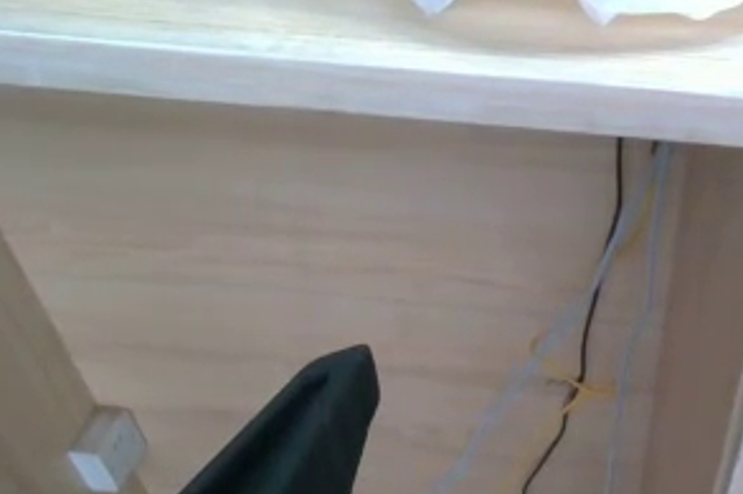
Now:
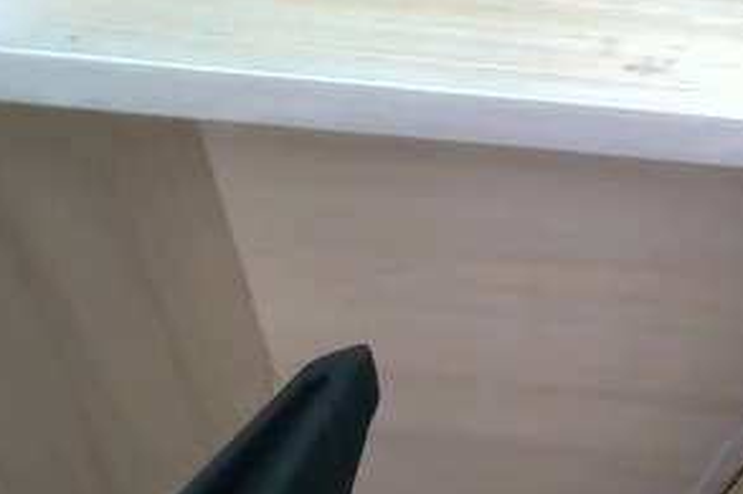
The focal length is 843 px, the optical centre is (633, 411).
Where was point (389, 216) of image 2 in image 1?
[131, 188]
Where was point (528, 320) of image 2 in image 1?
[296, 294]
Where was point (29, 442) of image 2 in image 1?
out of view
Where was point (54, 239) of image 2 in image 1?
out of view
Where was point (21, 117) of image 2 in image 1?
out of view
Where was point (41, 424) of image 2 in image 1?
out of view
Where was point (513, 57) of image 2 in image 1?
out of view
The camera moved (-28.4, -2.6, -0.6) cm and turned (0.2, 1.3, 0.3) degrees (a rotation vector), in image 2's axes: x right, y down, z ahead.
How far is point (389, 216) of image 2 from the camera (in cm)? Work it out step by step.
In image 1: (131, 188)
Lens distortion: small
With the camera's turn undone = (131, 188) rotated by (-0.2, -1.3, -0.3) degrees = (104, 191)
Shift in x = 104 - 389 = -285 px
Pixels from centre = 104 - 633 = -529 px
Depth = (focal length * move right - pixels from centre * move ahead) / shift = (843 * (-28.4) - (-529) * (-0.6)) / (-285) = (-23941.2 - 317.4) / (-285) = -24258.6 / (-285) = 85.1 cm
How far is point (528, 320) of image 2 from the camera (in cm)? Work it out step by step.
In image 1: (296, 294)
Lens distortion: small
With the camera's turn undone = (296, 294) rotated by (-0.2, -1.3, -0.3) degrees = (273, 298)
Shift in x = 273 - 528 = -255 px
Pixels from centre = 273 - 633 = -360 px
Depth = (focal length * move right - pixels from centre * move ahead) / shift = (843 * (-28.4) - (-360) * (-0.6)) / (-255) = (-23941.2 - 216) / (-255) = -24157.2 / (-255) = 94.7 cm
